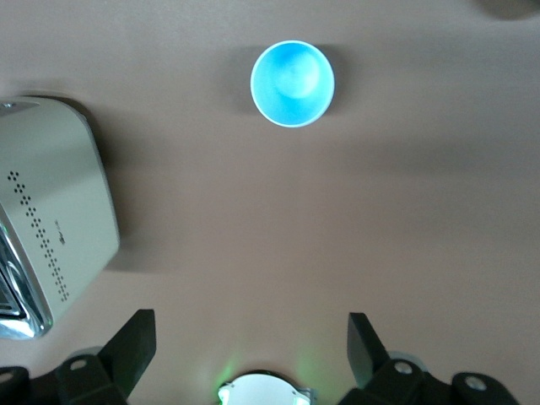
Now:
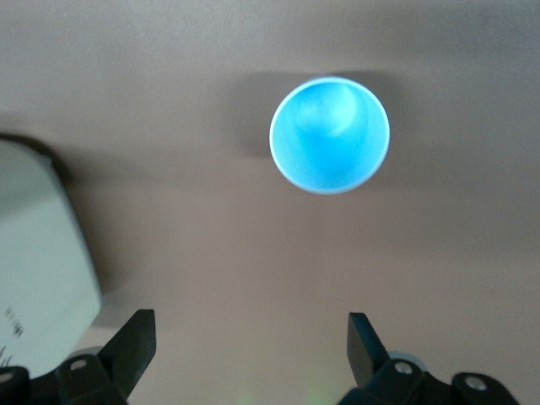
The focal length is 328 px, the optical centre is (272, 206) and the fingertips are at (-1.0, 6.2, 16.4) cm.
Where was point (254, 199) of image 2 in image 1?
[243, 150]
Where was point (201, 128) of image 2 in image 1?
[203, 91]
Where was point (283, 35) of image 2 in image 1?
[265, 17]
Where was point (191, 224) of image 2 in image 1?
[194, 173]
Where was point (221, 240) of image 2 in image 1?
[218, 187]
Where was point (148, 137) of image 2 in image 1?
[163, 99]
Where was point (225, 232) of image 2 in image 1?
[221, 179]
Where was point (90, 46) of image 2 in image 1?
[122, 26]
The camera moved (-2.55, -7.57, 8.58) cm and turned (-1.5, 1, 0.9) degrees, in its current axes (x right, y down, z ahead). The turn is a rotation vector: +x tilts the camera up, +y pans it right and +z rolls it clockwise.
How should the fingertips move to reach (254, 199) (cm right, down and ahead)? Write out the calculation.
Match in image 1: (243, 150)
Lens distortion: small
With the camera's turn undone = (243, 150) rotated by (1.5, -1, -0.9) degrees = (236, 142)
Disparity in y = 142 - 199 = -57 px
Pixels from centre = 142 - 206 = -64 px
Depth = (focal length · move down - pixels from centre · move ahead) / disparity = (328 · (-7.57) - (-64) · 8.58) / (-57) = (-2482.96 - (-549.12)) / (-57) = -1933.84 / (-57) = 33.9 cm
Right of the camera = (x - centre x) · depth / focal length = (254 - 272) · 33.9 / 328 = -1.9 cm
Down from the camera = (y - centre y) · depth / focal length = (199 - 206) · 33.9 / 328 = -0.7 cm
From the fingertips = (right, down, depth) - fingertips = (-1.9, -0.7, 33.9) - (-1.0, 6.2, 16.4) = (-0.9, -6.9, 17.5) cm
Would the fingertips close on that exact spot? no
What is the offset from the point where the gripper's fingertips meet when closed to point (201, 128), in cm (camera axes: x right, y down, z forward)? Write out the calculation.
Match in image 1: (203, 91)
Lens distortion: small
With the camera's turn undone = (203, 91) rotated by (1.5, -1, -0.9) degrees = (194, 82)
Disparity in y = 82 - 128 = -46 px
Pixels from centre = 82 - 206 = -124 px
Depth = (focal length · move down - pixels from centre · move ahead) / disparity = (328 · (-7.57) - (-124) · 8.58) / (-46) = (-2482.96 - (-1063.92)) / (-46) = -1419.04 / (-46) = 30.8 cm
Right of the camera = (x - centre x) · depth / focal length = (201 - 272) · 30.8 / 328 = -6.7 cm
Down from the camera = (y - centre y) · depth / focal length = (128 - 206) · 30.8 / 328 = -7.3 cm
From the fingertips = (right, down, depth) - fingertips = (-6.7, -7.3, 30.8) - (-1.0, 6.2, 16.4) = (-5.7, -13.5, 14.4) cm
Would the fingertips close on that exact spot? no
